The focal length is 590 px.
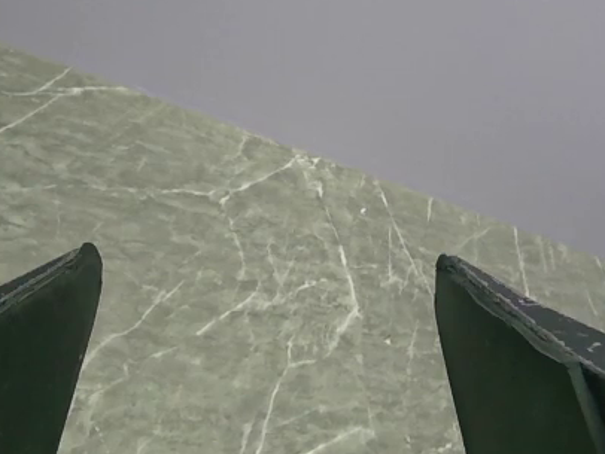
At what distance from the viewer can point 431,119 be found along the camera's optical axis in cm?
75.6

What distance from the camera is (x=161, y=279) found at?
0.511 metres

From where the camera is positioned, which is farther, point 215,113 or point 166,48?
point 215,113

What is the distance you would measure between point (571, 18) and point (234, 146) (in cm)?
42.5

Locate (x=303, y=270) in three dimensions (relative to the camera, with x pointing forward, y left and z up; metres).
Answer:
(0.603, 0.000, -0.044)

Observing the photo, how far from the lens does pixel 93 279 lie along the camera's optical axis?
0.145 m

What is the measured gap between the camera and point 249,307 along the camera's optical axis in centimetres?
53.3

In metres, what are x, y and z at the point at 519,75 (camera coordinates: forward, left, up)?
(0.719, -0.269, 0.189)

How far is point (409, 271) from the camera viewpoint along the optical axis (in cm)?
68.2

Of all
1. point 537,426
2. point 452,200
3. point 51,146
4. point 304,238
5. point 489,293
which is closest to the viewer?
point 537,426

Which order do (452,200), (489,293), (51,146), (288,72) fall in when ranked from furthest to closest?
1. (452,200)
2. (288,72)
3. (51,146)
4. (489,293)

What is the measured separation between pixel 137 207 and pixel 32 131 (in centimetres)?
13.6

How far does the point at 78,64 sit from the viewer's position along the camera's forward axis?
0.683 metres

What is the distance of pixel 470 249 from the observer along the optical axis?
30.79 inches

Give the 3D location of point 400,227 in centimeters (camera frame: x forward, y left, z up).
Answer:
(74.4, -12.3, 0.1)

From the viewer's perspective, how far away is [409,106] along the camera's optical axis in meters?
0.743

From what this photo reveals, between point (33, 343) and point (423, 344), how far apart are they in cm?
52.8

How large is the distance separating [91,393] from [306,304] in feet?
0.734

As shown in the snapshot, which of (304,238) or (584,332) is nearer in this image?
(584,332)

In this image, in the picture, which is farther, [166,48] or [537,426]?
[166,48]

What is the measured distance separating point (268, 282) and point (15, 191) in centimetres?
24.5

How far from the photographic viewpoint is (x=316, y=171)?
0.750 metres

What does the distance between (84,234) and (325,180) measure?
0.330 m
